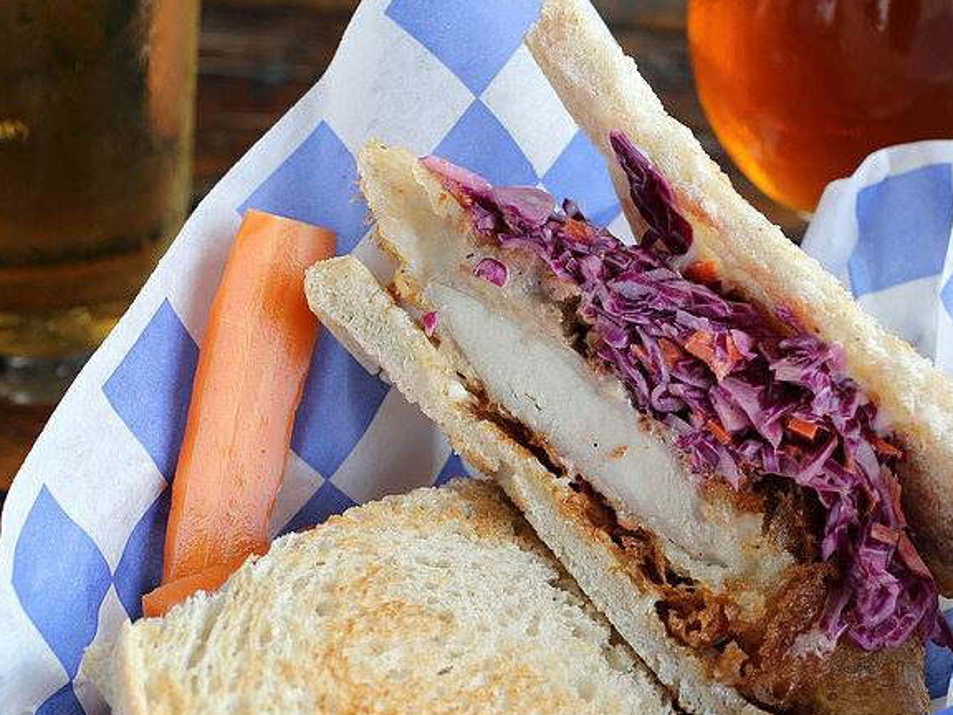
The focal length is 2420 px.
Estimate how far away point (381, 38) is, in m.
0.435
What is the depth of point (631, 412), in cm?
40.4
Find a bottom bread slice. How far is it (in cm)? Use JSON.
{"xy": [543, 510], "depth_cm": 41.0}
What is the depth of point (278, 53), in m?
0.606
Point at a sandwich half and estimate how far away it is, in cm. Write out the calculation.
Location: (690, 421)
Edge pixels: (391, 148), (925, 710)
Apparent size = √((925 - 391)² + (710 - 148)²) = 775 px
Physical size ≈ 12.8 cm
Distance = focal length · physical size / apparent size = 2420 · 12.8 / 775 = 40.0 cm
